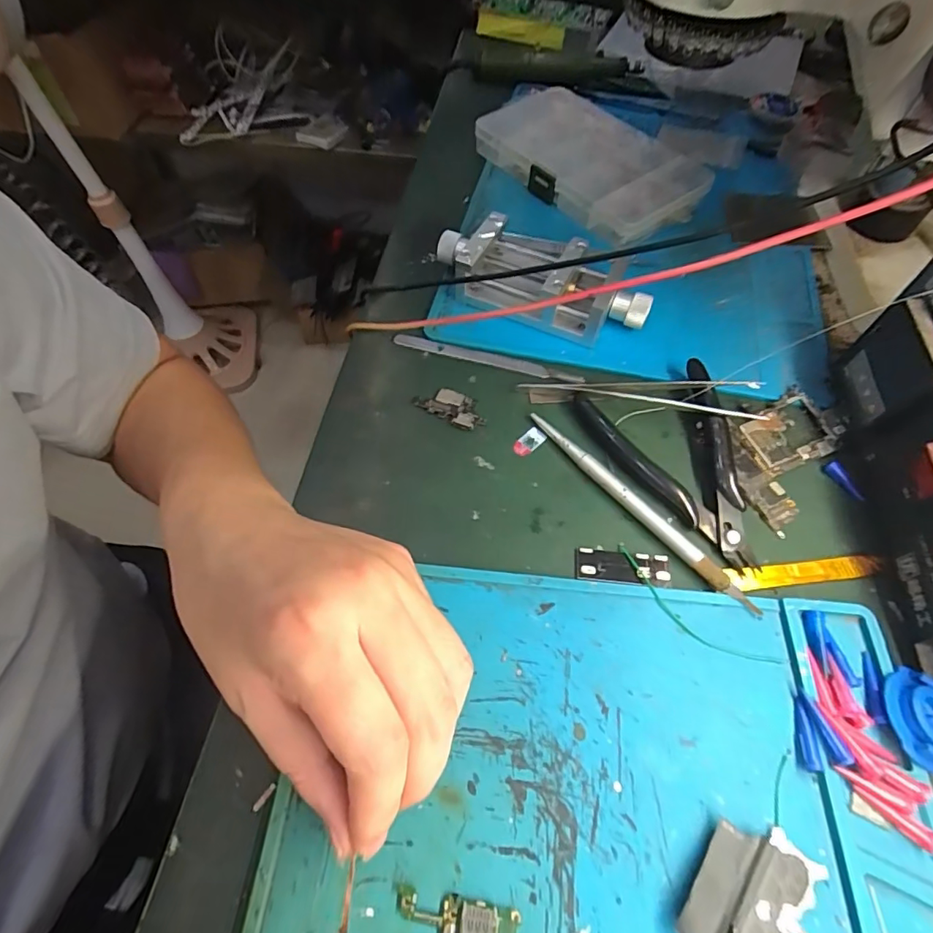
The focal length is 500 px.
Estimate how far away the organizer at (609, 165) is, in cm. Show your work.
Edge pixels: (490, 112), (686, 218)
Real size across the line of sight ≈ 17.0 cm
Size in the image = √((686 - 490)² + (218 - 112)²) = 223 px
Distance = focal length · real size / size in the image = 500 · 17.0 / 223 = 38.1 cm
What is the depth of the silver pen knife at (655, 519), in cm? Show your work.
Edge pixels: (532, 413), (759, 615)
Real size across the line of sight ≈ 15.3 cm
Size in the image = √((759 - 532)² + (615 - 413)²) = 304 px
Distance = focal length · real size / size in the image = 500 · 15.3 / 304 = 25.2 cm
